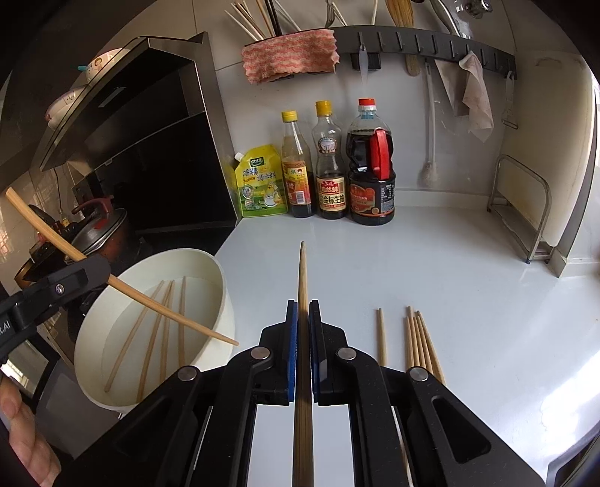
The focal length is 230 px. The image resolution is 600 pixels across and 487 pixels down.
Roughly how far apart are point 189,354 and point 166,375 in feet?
0.145

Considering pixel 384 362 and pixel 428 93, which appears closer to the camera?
pixel 384 362

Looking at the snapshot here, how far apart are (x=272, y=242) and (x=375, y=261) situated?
0.699ft

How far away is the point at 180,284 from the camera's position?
1.217 feet

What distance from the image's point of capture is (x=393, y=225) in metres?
0.463

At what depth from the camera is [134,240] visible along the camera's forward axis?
411mm

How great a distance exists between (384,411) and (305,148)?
48.6 centimetres

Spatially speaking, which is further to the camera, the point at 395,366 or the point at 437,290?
the point at 437,290

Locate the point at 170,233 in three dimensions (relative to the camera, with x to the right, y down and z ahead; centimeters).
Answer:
(-40.2, -7.0, 62.4)

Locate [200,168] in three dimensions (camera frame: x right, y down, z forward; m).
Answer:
(-0.245, -0.212, 0.495)

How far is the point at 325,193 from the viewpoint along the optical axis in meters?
0.478

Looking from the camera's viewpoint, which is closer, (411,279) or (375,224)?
(411,279)

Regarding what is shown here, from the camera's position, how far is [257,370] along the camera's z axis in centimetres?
7.1

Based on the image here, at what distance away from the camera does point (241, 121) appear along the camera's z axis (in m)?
0.484

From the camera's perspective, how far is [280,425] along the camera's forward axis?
0.200 m

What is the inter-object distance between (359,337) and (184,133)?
21.71 inches

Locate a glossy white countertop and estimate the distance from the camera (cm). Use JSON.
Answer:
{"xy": [431, 270], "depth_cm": 34.3}

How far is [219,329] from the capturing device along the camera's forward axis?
0.227m

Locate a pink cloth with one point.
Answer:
[289, 56]
